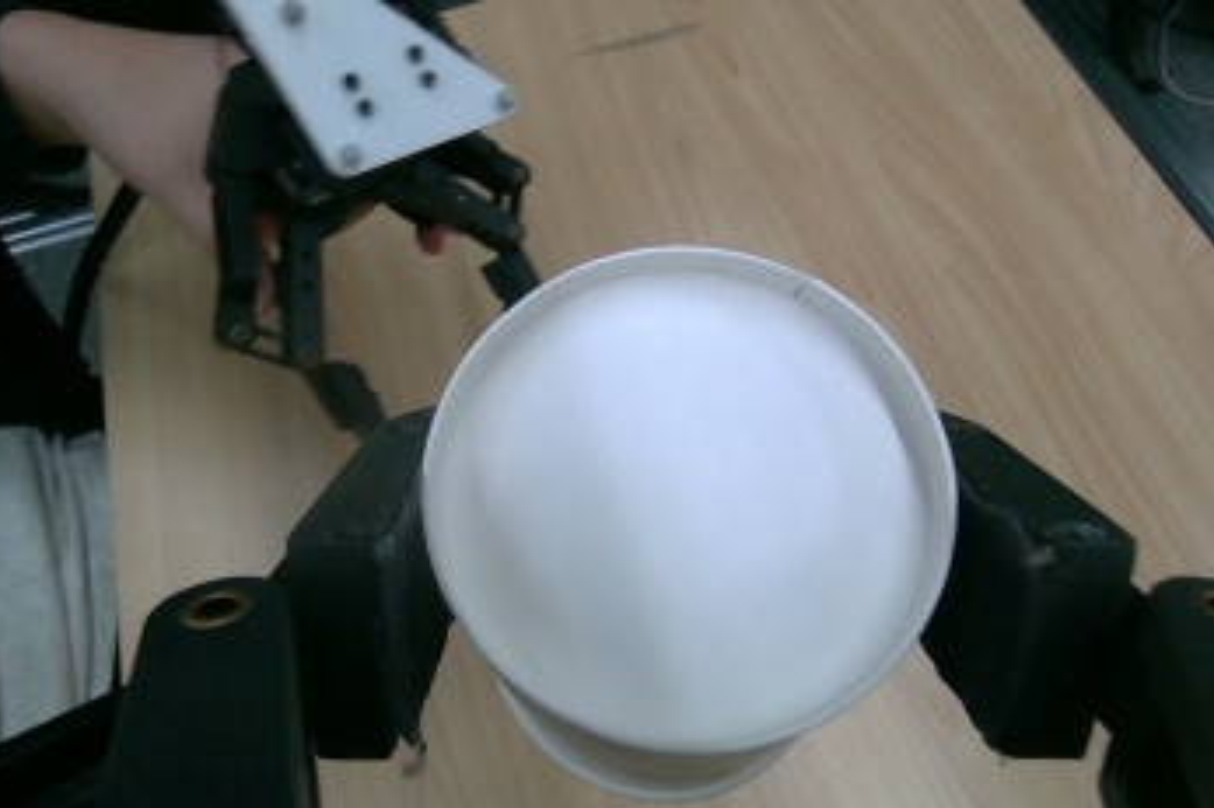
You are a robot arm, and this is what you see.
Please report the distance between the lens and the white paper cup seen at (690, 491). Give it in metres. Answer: 0.079
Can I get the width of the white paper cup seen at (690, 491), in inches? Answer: 2.1
